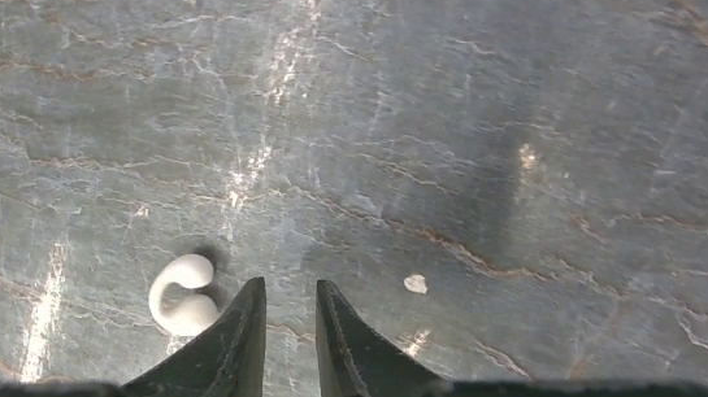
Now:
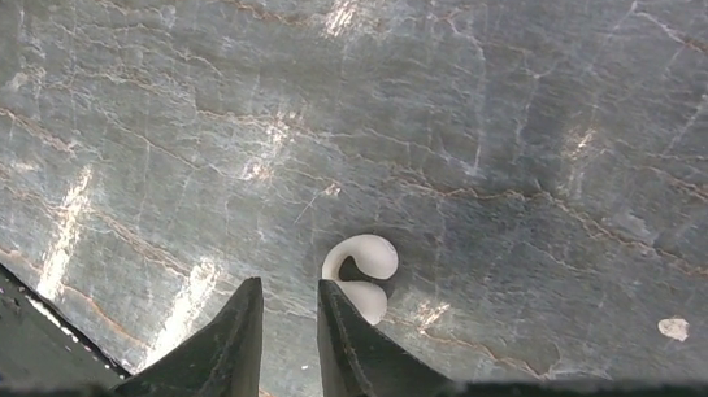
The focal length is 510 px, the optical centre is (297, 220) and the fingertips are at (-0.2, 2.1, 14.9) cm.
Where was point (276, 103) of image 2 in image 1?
[86, 145]
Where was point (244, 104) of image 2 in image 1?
[64, 150]
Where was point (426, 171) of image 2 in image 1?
[207, 184]
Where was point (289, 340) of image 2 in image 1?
[139, 350]
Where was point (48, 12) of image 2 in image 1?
out of view
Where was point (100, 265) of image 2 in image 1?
out of view
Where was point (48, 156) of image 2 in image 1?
out of view
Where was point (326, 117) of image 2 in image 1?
[125, 151]
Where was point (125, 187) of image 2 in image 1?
out of view
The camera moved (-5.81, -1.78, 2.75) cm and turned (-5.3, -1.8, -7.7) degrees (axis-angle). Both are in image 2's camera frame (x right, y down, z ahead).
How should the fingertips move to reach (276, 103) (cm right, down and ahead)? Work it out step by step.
Same point in image 1: (86, 145)
Lens distortion: small
Without the rotation = (86, 145) rotated by (5.3, 1.8, 7.7) degrees = (116, 70)
Shift in x = 116 − 276 = -160 px
Pixels from centre = 116 − 297 = -181 px
Depth = (focal length × move right − pixels from centre × move ahead) / shift = (510 × (-5.81) − (-181) × 2.75) / (-160) = (-2963.1 − (-497.75)) / (-160) = -2465.35 / (-160) = 15.4 cm
Right of the camera = (x − centre x) × depth / focal length = (276 − 297) × 15.4 / 510 = -0.6 cm
Down from the camera = (y − centre y) × depth / focal length = (103 − 220) × 15.4 / 510 = -3.5 cm
Offset = (right, down, depth) − fingertips = (-0.6, -3.5, 15.4) − (-0.2, 2.1, 14.9) = (-0.4, -5.6, 0.5) cm
If I closed now, would that point be between the fingertips? no
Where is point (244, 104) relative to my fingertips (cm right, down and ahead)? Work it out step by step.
Same point in image 1: (64, 150)
Lens distortion: small
Without the rotation = (64, 150) rotated by (5.3, 1.8, 7.7) degrees = (93, 73)
Shift in x = 93 − 244 = -151 px
Pixels from centre = 93 − 297 = -204 px
Depth = (focal length × move right − pixels from centre × move ahead) / shift = (510 × (-5.81) − (-204) × 2.75) / (-151) = (-2963.1 − (-561)) / (-151) = -2402.1 / (-151) = 15.9 cm
Right of the camera = (x − centre x) × depth / focal length = (244 − 297) × 15.9 / 510 = -1.7 cm
Down from the camera = (y − centre y) × depth / focal length = (104 − 220) × 15.9 / 510 = -3.6 cm
Offset = (right, down, depth) − fingertips = (-1.7, -3.6, 15.9) − (-0.2, 2.1, 14.9) = (-1.5, -5.7, 1.0) cm
If I closed now, would that point be between the fingertips? no
